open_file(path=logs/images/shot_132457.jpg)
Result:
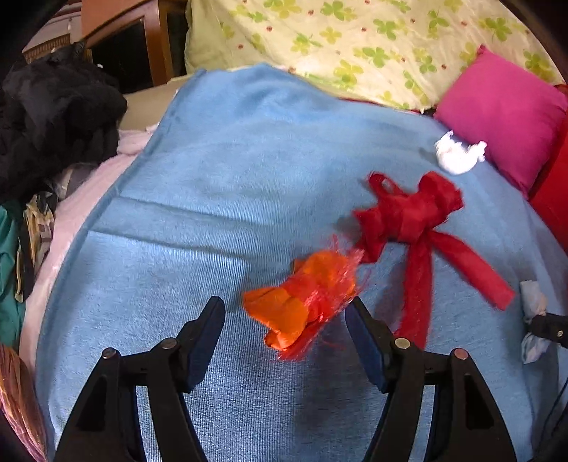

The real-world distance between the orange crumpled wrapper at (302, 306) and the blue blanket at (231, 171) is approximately 17.1 cm.
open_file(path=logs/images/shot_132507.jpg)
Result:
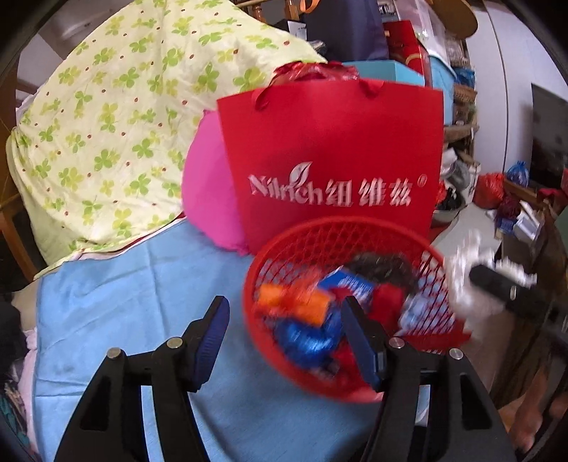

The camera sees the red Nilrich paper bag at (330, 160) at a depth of 25.5 cm.
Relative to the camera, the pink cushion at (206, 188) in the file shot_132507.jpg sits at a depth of 45.8 cm.
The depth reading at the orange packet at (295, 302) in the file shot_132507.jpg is 18.9 cm.
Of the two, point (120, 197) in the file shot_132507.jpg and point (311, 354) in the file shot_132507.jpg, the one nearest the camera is point (311, 354) in the file shot_132507.jpg.
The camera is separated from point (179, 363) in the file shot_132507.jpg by 6.6 cm.
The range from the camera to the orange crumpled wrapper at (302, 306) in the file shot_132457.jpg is 10.5 cm.
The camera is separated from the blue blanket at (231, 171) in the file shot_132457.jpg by 22.0 cm.
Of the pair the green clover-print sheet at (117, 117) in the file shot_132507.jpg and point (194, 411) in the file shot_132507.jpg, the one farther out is the green clover-print sheet at (117, 117) in the file shot_132507.jpg.
